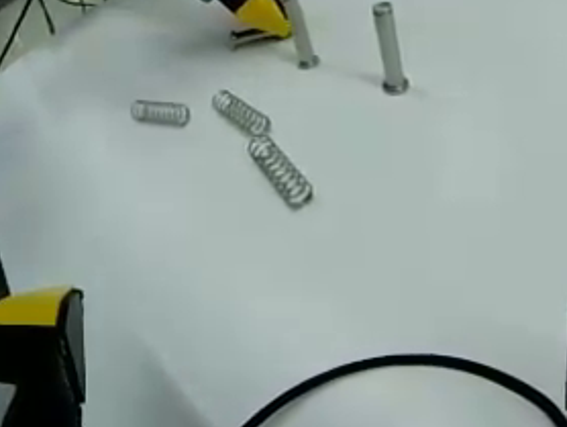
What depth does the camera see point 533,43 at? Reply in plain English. From the viewpoint of this photo, point 533,43 is 24.7 centimetres away.
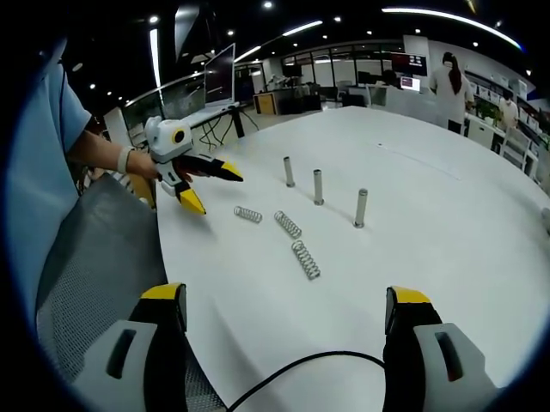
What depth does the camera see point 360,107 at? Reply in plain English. From the viewpoint of this photo, point 360,107 is 93.9 centimetres away.
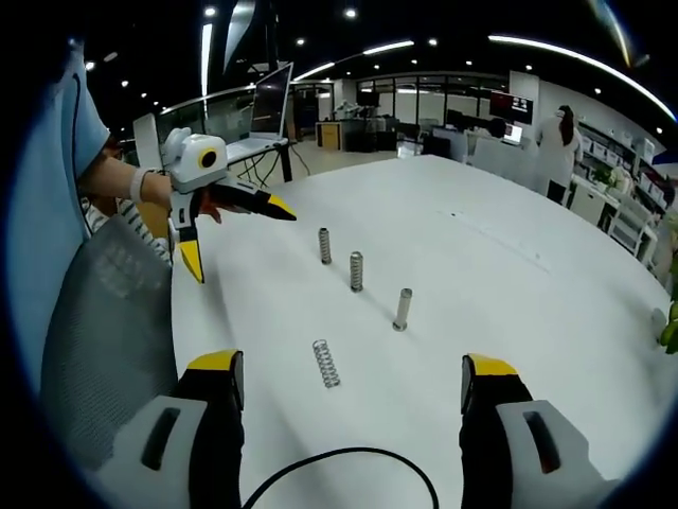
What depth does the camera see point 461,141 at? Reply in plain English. From the viewpoint of this photo, point 461,141 is 359.8 centimetres away.
